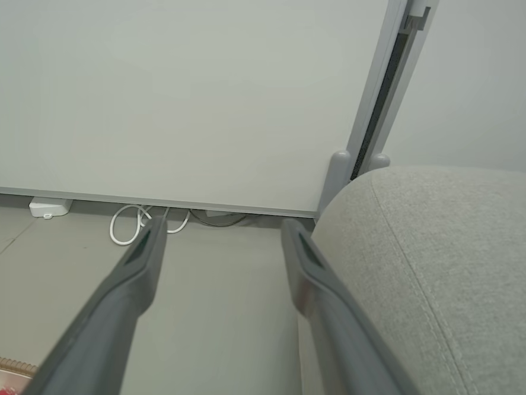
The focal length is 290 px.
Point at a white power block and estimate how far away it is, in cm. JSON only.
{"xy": [47, 207], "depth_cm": 75.9}
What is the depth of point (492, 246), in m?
0.207
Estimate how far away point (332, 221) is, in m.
0.348
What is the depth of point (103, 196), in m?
0.725
